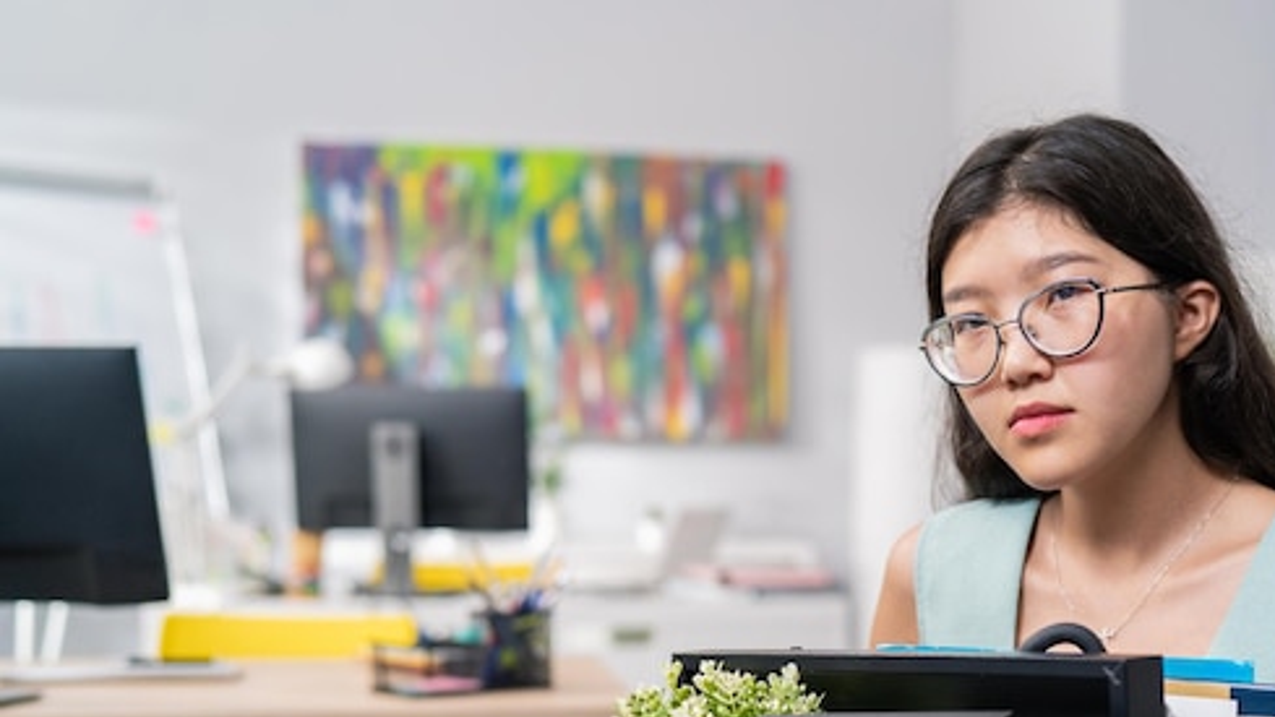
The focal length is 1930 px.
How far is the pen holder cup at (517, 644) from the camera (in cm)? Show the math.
Endpoints: (518, 611), (518, 688)
Physical size ≈ 10.2 cm
Size in the image = 688 - 611 = 77 px
Depth = focal length × physical size / size in the image = 1930 × 10.2 / 77 = 255.7 cm
